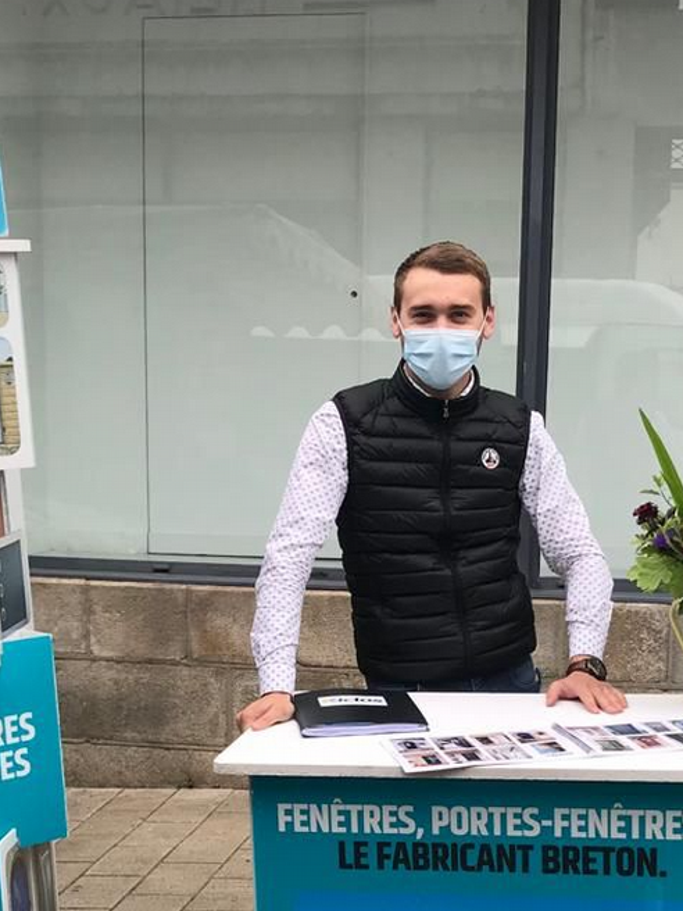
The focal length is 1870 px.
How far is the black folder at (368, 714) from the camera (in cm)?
369.9
